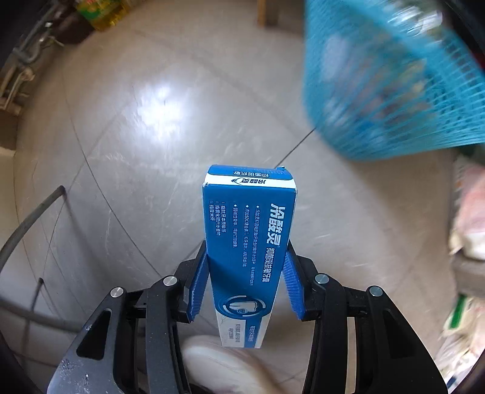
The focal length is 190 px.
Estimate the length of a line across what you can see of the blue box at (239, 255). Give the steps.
Actual size ~ 4.0 cm
Edges: (208, 255), (284, 257)
Size in the image = sqrt((284 - 208)**2 + (257 - 255)**2) = 76 px
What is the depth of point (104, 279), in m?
0.278
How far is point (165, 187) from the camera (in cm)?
29.6
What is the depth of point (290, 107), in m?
0.295
